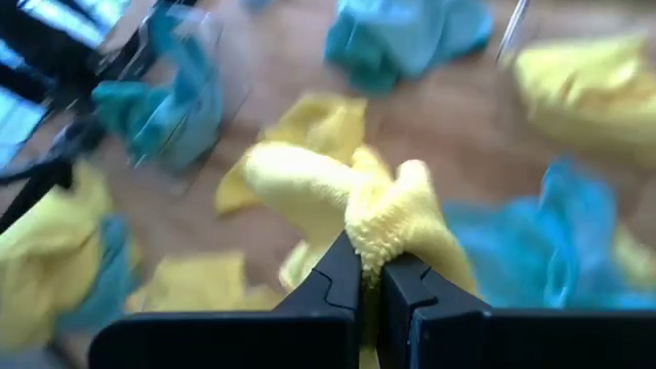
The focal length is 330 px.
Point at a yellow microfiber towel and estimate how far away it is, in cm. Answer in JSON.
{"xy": [586, 80], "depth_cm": 30.7}
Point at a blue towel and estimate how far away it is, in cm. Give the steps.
Position in the image: (395, 37)
Edge pixels: (326, 46), (484, 46)
Apparent span = 484 − 326 = 158 px
True span ≈ 21.1 cm
Depth = focal length × true span / apparent span = 330 × 21.1 / 158 = 44.1 cm
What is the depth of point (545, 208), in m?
0.30
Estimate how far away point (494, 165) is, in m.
0.39
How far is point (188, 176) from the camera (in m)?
0.51
